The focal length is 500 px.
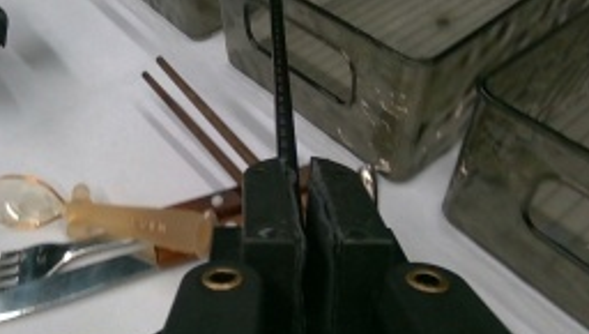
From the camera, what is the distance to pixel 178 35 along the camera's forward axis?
1.164ft

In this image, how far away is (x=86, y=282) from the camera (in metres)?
0.22

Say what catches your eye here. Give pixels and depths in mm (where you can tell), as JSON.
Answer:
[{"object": "black chopstick", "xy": [277, 67]}, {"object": "fork", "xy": [12, 263], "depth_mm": 230}]

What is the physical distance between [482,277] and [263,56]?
0.528ft

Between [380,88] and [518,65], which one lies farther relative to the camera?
[380,88]

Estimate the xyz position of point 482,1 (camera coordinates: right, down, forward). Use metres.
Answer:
(0.129, -0.115, 0.360)

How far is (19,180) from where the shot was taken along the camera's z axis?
24.5 cm

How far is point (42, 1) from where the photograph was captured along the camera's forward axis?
403mm

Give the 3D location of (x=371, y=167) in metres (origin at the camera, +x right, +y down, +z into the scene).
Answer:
(0.038, 0.000, 0.259)

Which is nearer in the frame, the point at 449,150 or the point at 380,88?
the point at 380,88

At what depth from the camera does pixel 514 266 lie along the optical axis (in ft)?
0.71

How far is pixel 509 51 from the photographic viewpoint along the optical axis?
0.801 feet

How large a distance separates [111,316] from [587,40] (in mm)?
248

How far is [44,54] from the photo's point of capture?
0.35m

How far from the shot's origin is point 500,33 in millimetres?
224

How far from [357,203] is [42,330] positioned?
0.611ft

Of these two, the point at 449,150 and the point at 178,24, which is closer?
the point at 449,150

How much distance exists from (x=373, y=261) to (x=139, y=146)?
0.760 ft
